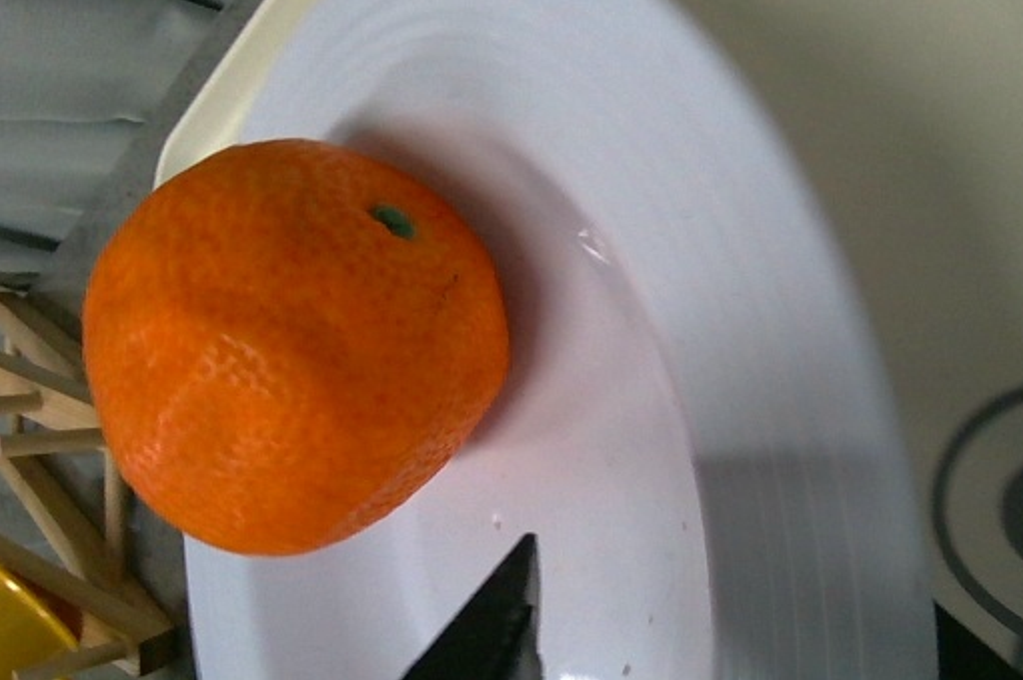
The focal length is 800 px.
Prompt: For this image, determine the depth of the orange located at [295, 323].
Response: 0.126 metres

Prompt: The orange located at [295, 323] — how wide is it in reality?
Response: 0.075 metres

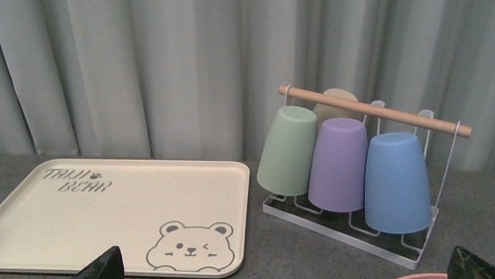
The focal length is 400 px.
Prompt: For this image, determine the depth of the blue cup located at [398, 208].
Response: 0.455 metres

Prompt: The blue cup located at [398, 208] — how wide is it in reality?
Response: 0.071 metres

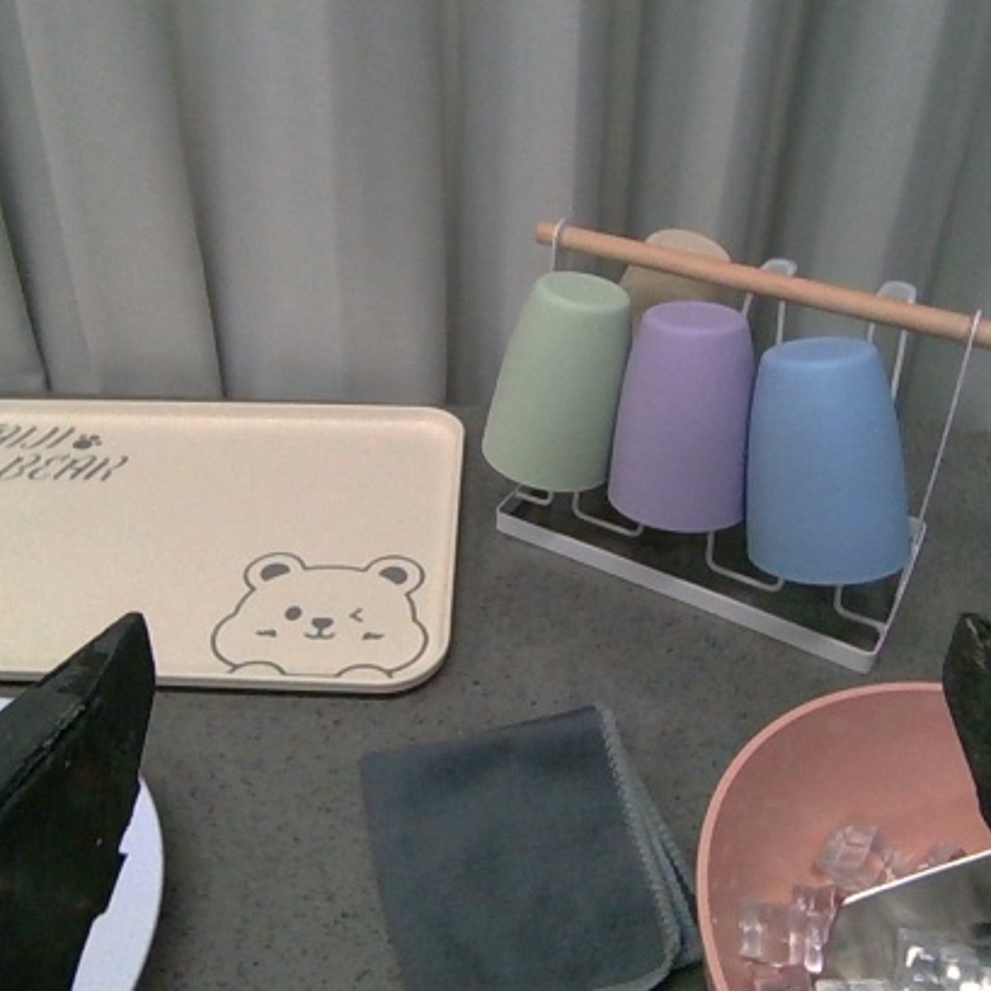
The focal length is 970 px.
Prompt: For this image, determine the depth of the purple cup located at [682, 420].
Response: 0.483 metres

